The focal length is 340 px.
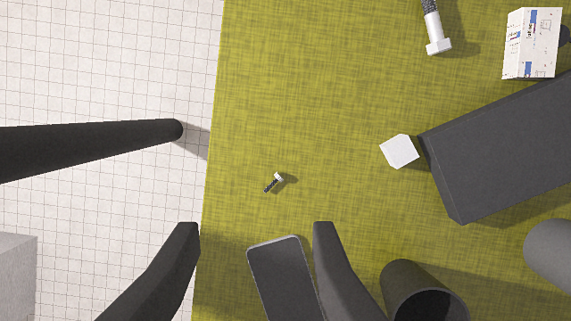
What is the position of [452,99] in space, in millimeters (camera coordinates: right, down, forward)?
(204, -75, 419)

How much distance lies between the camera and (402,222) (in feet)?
1.450

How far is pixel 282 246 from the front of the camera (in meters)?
0.441

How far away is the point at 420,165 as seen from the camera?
43.1 cm

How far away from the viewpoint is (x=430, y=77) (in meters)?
0.416

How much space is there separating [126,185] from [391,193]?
1.209 m

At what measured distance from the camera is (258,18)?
1.344 feet

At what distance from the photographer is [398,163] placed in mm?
402

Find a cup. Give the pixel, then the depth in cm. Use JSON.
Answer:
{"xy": [421, 304], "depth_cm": 43.2}

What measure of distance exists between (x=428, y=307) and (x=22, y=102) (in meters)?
1.553

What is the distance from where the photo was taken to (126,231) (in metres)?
1.394

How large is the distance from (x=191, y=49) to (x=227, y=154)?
989 millimetres

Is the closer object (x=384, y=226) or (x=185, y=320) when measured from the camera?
(x=384, y=226)

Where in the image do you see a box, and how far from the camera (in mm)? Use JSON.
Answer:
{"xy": [502, 151], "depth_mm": 391}

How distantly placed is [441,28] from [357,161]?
17.9 cm

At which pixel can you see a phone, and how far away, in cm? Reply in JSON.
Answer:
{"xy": [285, 280], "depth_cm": 44.7}

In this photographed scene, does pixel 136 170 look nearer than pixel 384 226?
No

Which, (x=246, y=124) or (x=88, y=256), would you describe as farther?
(x=88, y=256)

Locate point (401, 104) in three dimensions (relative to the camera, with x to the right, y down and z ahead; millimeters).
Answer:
(143, -68, 421)

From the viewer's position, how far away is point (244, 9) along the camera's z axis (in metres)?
0.408

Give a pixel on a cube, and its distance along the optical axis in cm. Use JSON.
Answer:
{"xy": [399, 151], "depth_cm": 40.0}

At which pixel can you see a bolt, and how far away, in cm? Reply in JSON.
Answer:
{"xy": [274, 182], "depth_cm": 42.8}
